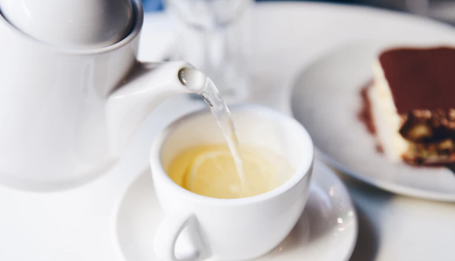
distance from the lemon slice near (227, 177) to the rim of teacup near (233, 201): 6.9 centimeters.
camera-to-rim of teacup near (233, 201) distance: 36.0 centimeters.
distance camera to the lemon slice near (227, 177): 42.9 centimeters.
